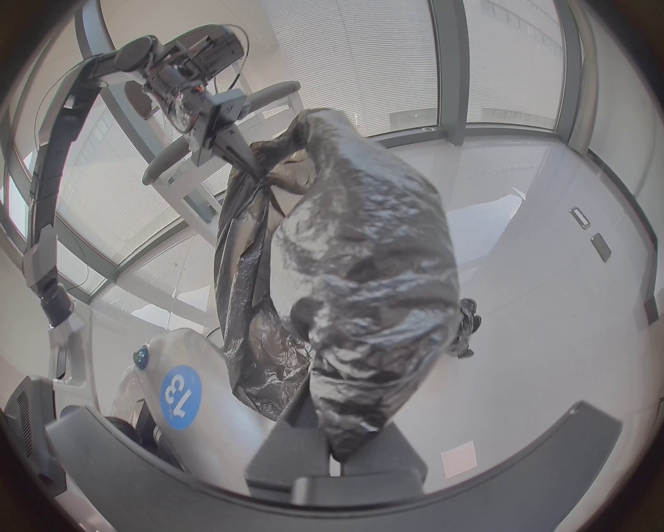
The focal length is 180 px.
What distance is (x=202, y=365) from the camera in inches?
8.54

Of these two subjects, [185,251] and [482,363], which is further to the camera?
[185,251]

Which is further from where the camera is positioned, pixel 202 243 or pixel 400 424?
pixel 202 243

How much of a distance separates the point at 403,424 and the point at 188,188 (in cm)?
66.3

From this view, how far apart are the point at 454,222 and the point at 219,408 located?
2.376ft

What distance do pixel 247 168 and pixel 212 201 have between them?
619mm

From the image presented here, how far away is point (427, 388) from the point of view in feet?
1.021

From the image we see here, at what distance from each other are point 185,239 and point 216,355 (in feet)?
3.381

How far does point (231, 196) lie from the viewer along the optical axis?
7.06 inches

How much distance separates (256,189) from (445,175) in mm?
783

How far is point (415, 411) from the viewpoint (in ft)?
0.956

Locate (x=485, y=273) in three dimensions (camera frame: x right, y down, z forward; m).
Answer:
(0.421, 0.022, 0.397)

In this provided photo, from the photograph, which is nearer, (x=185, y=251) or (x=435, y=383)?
(x=435, y=383)

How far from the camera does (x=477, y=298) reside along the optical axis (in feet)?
1.225

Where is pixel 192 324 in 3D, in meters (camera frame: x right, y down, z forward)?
(-0.533, 0.222, 0.554)

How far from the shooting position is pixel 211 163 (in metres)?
0.287

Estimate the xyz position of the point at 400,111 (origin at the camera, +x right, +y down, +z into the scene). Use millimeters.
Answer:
(366, -820, 729)

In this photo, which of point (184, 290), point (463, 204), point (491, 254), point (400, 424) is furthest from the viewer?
point (184, 290)

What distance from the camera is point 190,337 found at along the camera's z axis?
0.876 ft

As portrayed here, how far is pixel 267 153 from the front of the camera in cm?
17.6

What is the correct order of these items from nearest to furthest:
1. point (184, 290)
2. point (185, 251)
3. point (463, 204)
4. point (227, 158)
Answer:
point (227, 158), point (463, 204), point (184, 290), point (185, 251)

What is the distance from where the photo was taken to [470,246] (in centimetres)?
45.1

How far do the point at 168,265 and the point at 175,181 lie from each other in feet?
2.886
